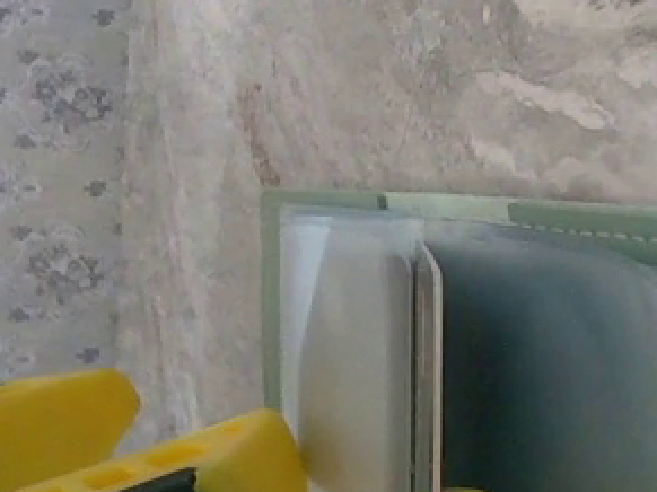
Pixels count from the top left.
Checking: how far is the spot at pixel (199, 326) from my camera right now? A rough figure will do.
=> The camera is 33 cm from the spot at pixel (199, 326).
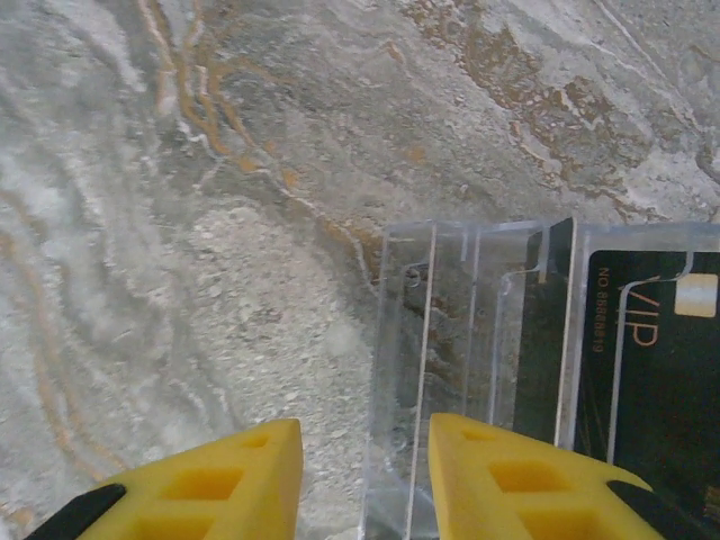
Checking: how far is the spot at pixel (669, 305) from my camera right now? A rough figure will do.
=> The camera is 12 cm from the spot at pixel (669, 305).
